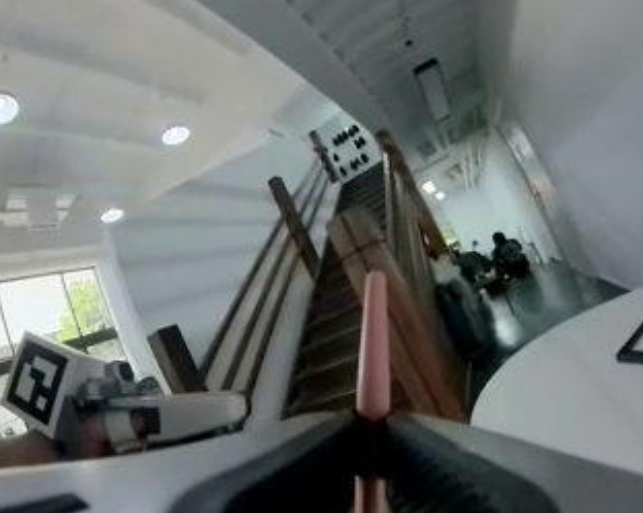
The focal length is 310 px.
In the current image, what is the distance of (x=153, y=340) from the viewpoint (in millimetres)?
1752

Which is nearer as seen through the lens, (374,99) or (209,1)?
(209,1)

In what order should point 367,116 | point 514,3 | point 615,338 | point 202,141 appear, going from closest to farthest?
point 615,338
point 514,3
point 367,116
point 202,141

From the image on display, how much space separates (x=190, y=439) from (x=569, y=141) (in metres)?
2.478

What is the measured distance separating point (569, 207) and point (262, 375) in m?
3.031

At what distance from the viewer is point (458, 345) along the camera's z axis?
2.164 metres

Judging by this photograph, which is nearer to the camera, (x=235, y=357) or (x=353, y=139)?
(x=235, y=357)

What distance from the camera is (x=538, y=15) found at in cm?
114.5

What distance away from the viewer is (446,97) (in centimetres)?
267.8

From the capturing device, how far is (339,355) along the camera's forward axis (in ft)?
7.646

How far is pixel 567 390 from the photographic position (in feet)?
1.160

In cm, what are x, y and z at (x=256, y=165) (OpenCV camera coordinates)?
(-81.3, -110.8, 377.8)

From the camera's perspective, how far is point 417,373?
1.056 m

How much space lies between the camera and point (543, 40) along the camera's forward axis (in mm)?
1261

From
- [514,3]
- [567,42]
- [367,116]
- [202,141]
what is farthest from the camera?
[202,141]

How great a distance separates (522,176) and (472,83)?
1.417 meters

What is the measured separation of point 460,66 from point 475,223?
270.4cm

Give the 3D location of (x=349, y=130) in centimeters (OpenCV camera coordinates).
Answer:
(53.3, -265.5, 627.7)

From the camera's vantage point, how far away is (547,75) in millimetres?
1468

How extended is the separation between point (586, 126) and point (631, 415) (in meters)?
1.862

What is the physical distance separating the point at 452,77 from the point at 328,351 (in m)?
3.095

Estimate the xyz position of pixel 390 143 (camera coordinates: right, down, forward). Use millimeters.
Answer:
(691, -1184, 3053)
